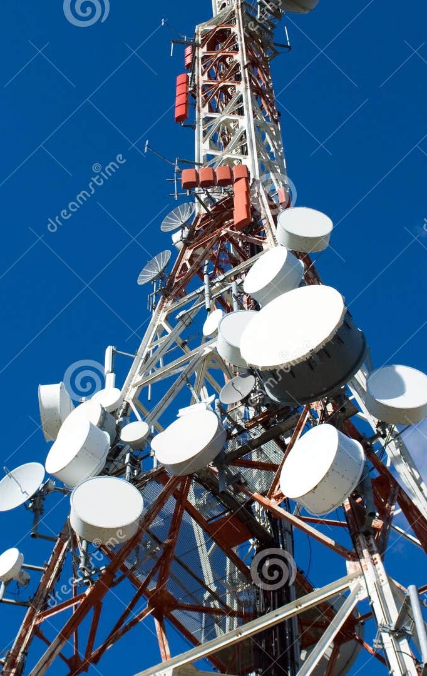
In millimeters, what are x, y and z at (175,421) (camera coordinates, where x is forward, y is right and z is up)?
(15106, -622, -1372)

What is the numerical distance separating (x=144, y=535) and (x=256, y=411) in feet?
9.38

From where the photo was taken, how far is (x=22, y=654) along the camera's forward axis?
14186 mm

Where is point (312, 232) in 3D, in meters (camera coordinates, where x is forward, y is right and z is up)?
(16.59, 1.78, 1.90)

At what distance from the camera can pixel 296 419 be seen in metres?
15.4

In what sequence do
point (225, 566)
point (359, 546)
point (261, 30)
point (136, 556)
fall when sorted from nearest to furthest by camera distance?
point (359, 546) < point (136, 556) < point (225, 566) < point (261, 30)

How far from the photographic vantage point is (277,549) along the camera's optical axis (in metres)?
16.7

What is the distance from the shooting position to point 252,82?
76.5ft

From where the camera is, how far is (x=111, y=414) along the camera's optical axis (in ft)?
53.0

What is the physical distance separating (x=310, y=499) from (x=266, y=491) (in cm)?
632

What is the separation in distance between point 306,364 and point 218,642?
4042 millimetres

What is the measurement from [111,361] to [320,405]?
17.7 feet

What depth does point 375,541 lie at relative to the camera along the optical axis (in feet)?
41.3

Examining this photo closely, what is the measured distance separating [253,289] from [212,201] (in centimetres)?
595

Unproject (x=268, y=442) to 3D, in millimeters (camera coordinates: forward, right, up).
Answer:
(16647, 981, -1875)

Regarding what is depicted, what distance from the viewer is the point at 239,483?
623 inches

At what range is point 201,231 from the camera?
20.6 meters

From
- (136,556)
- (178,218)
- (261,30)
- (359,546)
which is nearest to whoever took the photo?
(359,546)

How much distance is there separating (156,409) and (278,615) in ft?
17.4

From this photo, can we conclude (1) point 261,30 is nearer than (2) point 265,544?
No

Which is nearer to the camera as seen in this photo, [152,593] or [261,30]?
[152,593]

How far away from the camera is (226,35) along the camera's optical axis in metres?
25.0

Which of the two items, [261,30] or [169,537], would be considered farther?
[261,30]
